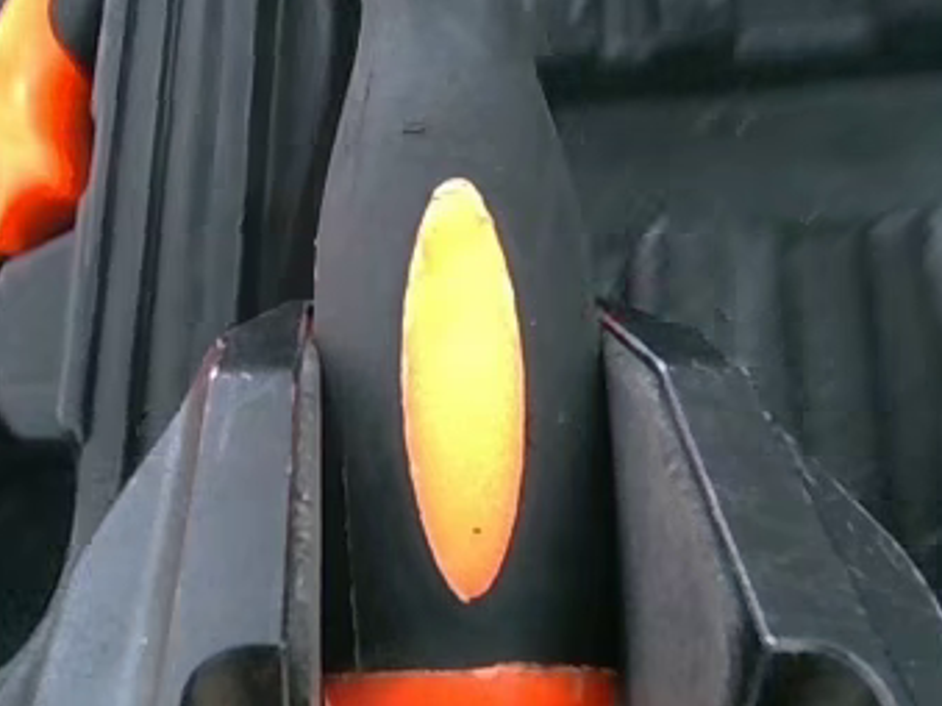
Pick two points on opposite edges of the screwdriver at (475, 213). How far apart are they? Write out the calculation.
Actual span: about 2.0 cm
Edge pixels: (320, 218), (578, 210)
Span in the image = sqrt((578 - 320)^2 + (218 - 210)^2) = 258 px
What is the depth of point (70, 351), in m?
0.121
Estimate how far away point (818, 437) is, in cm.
10.7
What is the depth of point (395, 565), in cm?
7.6
